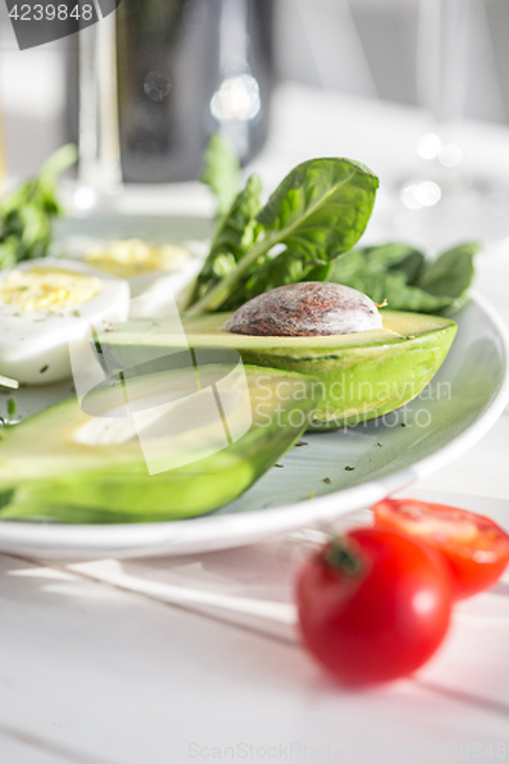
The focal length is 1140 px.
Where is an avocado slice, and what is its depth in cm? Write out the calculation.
Location: (327, 359)
Endpoints: (98, 338), (437, 369)
Apparent span = sqrt((437 - 98)^2 + (369 - 338)^2) = 340 px
True span: about 8.9 cm
Depth = focal length * true span / apparent span = 1140 * 8.9 / 340 = 29.8 cm
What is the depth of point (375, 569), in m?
0.23
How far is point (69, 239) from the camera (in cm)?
45.9
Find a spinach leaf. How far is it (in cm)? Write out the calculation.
Location: (298, 229)
Endpoints: (190, 314), (367, 168)
Apparent span = sqrt((367 - 190)^2 + (314 - 168)^2) = 229 px
True span: about 6.8 cm
Depth = focal length * true span / apparent span = 1140 * 6.8 / 229 = 33.9 cm
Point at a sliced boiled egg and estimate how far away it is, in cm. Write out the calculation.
Location: (144, 269)
Endpoints: (61, 245), (193, 283)
Apparent span = sqrt((193 - 61)^2 + (283 - 245)^2) = 137 px
True span: about 4.9 cm
Depth = focal length * true span / apparent span = 1140 * 4.9 / 137 = 40.8 cm
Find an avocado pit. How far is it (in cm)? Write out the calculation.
Location: (306, 312)
Endpoints: (230, 317), (376, 307)
Apparent span = sqrt((376 - 230)^2 + (317 - 307)^2) = 146 px
True span: about 3.9 cm
Depth = focal length * true span / apparent span = 1140 * 3.9 / 146 = 30.5 cm
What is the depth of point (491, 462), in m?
0.31
